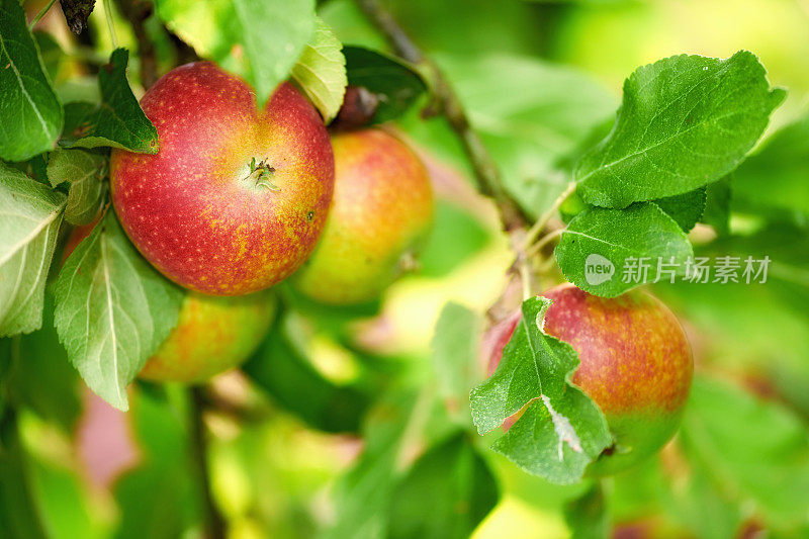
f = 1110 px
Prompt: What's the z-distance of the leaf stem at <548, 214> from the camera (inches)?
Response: Somewhere near 14.9 inches.

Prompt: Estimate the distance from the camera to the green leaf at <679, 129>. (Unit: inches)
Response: Maybe 13.2 inches.

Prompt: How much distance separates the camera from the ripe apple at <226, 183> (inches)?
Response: Its depth is about 13.0 inches.

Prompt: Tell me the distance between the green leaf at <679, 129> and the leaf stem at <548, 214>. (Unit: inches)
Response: About 2.4 inches, straight-line.

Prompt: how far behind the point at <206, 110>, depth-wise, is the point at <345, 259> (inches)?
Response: Close to 2.7 inches.

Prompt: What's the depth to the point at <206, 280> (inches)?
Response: Depth: 13.5 inches.

